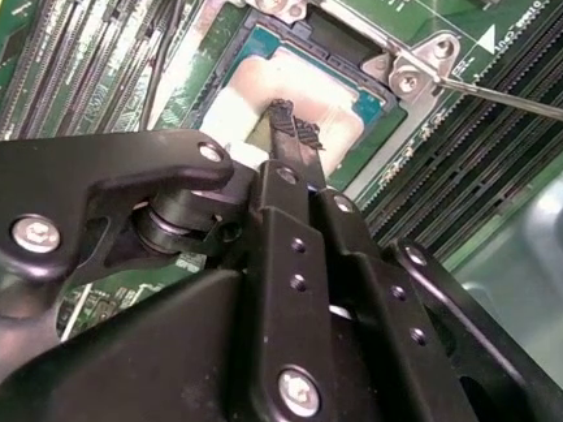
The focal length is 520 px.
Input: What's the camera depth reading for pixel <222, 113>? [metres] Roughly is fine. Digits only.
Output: 0.15
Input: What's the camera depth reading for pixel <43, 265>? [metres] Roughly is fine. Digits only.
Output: 0.06
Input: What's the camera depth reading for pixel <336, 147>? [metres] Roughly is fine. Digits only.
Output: 0.16
